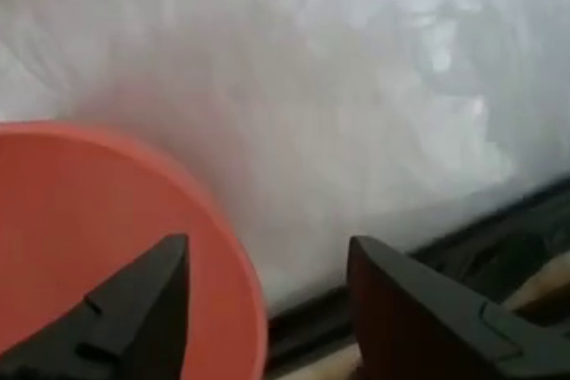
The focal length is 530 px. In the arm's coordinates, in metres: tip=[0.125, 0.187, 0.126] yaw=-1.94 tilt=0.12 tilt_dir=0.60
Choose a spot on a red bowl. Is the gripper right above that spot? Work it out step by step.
Red bowl: pixel (7, 216)
Going straight down, the gripper lands at: (271, 136)
Gap right in the image ~ -0.105 m
Gap up in the image ~ -0.031 m
Image right, in the arm's axes = (cos(yaw), sin(yaw)) = (cos(-1.94), sin(-1.94)) = (-0.361, -0.933)
Image up, in the arm's axes = (-sin(yaw), cos(yaw)) = (0.933, -0.361)
Move = gap right * image right + gap up * image up = -0.105 * (-0.361, -0.933) + (-0.031) * (0.933, -0.361) = (0.009, 0.109) m
Goal = tip + move = (0.125, 0.187) + (0.009, 0.109) = (0.134, 0.296) m
Distance to move = sqrt(0.009**2 + 0.109**2) = 0.109 m
Lined up (within 0.02 m)? 0.109 >= 0.02, so no
